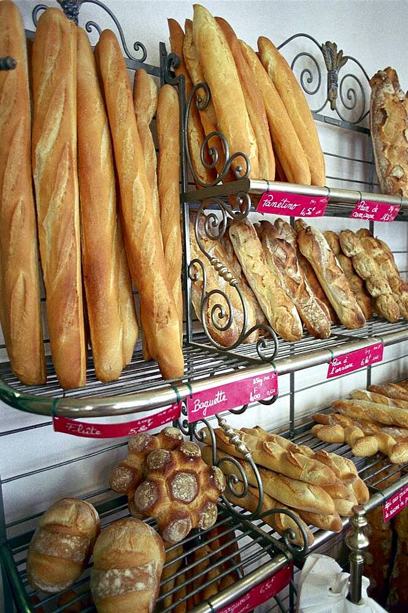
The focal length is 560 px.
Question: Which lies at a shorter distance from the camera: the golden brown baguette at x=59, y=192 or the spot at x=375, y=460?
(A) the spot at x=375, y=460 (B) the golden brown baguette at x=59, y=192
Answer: B

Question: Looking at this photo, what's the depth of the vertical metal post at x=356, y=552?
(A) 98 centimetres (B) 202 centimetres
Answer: A

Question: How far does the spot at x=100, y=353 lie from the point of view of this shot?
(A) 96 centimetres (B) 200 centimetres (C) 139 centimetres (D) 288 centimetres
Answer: A

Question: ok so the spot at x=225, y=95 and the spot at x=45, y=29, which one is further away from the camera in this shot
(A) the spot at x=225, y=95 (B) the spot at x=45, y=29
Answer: A

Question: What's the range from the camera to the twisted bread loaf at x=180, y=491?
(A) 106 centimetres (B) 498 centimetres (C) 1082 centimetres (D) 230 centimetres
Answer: A

